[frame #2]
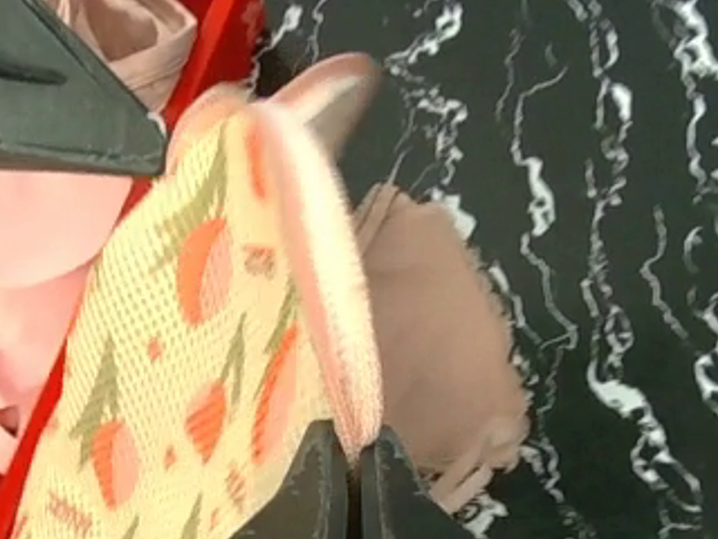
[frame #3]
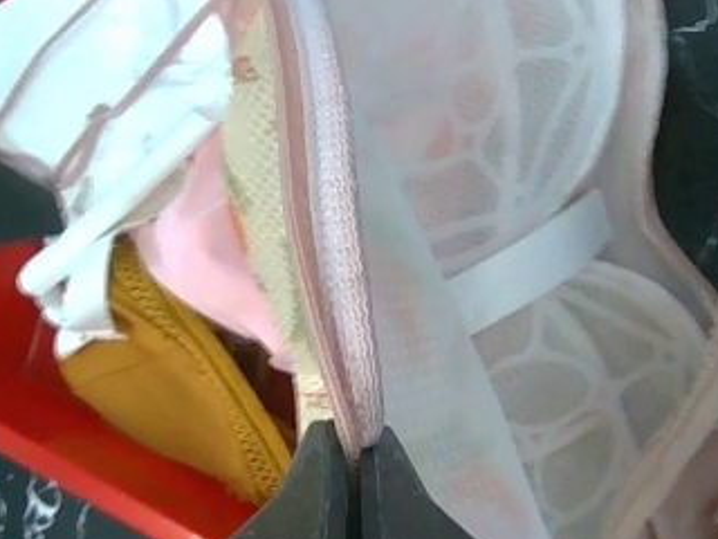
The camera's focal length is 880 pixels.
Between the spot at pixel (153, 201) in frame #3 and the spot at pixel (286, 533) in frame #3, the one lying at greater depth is the spot at pixel (153, 201) in frame #3.
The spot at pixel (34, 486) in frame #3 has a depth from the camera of fifty-three centimetres.
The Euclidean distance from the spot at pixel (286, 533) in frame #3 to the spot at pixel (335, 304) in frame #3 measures four centimetres.
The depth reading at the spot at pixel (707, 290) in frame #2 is forty-seven centimetres.
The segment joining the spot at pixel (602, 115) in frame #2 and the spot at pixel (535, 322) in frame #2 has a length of fourteen centimetres.
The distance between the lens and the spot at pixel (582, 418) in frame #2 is forty-five centimetres.
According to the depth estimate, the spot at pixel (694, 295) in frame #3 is thirty-five centimetres from the camera.
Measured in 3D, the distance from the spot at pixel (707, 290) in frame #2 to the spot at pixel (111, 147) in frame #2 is thirty-four centimetres.
